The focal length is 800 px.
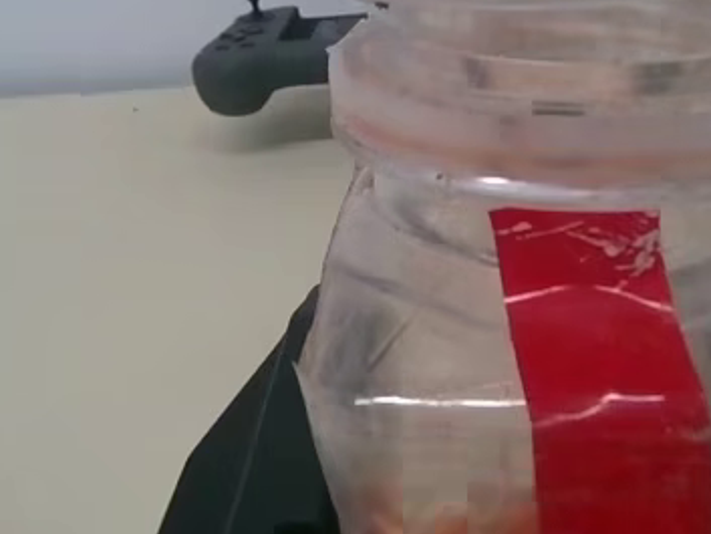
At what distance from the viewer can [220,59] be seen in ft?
1.371

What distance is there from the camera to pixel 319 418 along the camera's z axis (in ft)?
0.221

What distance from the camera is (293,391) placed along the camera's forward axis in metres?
0.072

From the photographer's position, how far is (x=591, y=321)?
6.3 centimetres

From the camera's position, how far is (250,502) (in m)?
0.064

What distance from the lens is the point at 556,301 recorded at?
6.5 cm

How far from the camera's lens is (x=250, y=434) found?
70 mm
